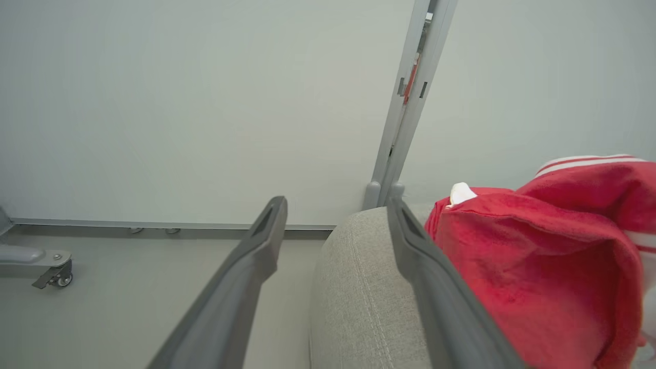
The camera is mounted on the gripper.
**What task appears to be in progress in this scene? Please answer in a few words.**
Apparently handling a cloth or garment

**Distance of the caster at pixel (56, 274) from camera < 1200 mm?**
yep

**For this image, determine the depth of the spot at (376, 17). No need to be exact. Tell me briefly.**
That's 489 mm.

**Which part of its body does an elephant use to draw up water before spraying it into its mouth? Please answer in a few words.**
Its trunk

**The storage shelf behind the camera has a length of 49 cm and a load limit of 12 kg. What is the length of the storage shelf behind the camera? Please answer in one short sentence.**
The storage shelf is 49 cm long.

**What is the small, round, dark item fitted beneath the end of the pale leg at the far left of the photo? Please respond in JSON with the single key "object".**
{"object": "caster wheel"}

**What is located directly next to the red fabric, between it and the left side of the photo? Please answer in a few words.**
A beige upholstered object

